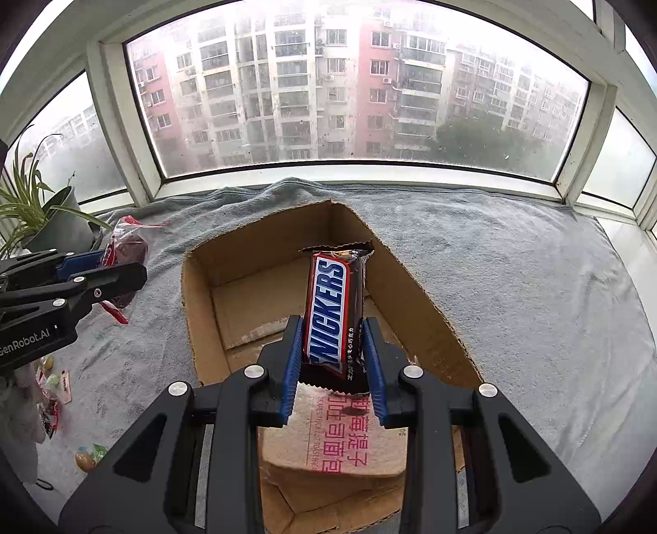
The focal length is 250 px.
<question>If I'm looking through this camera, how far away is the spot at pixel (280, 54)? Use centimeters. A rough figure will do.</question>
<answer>Relative to the camera, the spot at pixel (280, 54) sits at a depth of 25 centimetres.</answer>
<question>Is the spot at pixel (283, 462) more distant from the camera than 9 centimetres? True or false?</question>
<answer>True</answer>
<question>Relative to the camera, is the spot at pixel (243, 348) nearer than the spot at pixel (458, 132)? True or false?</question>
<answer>True</answer>
